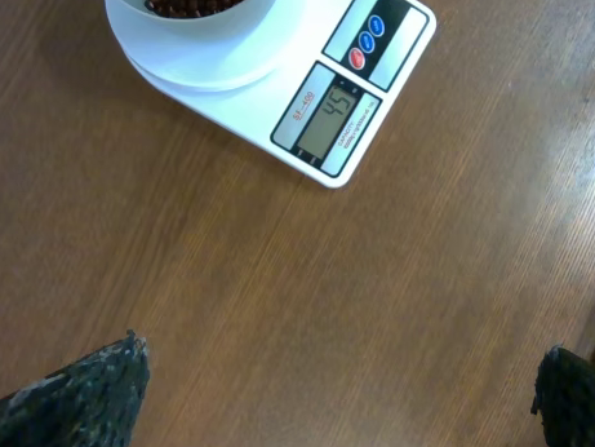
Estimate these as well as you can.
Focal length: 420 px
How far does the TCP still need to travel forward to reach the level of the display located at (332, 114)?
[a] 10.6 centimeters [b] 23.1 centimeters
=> b
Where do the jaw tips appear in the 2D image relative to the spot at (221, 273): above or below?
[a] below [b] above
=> a
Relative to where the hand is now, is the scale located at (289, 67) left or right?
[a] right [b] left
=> b
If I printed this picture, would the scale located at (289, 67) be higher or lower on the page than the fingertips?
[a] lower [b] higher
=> b
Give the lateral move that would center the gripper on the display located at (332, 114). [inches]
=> 0.5 inches to the left
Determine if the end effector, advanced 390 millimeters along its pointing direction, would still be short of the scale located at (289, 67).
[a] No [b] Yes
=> a
